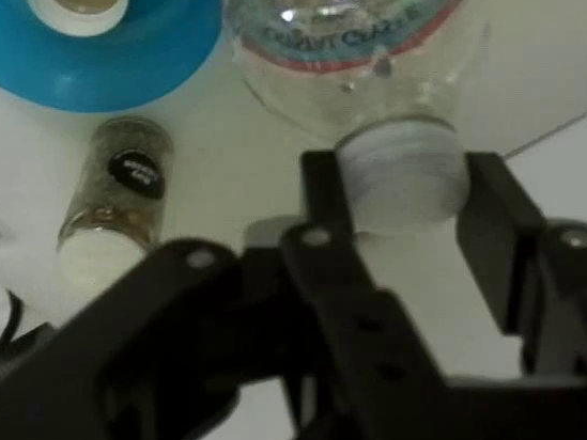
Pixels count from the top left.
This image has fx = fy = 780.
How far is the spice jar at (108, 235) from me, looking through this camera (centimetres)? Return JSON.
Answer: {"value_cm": 32.4}
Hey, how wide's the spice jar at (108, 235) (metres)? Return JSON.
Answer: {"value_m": 0.040}
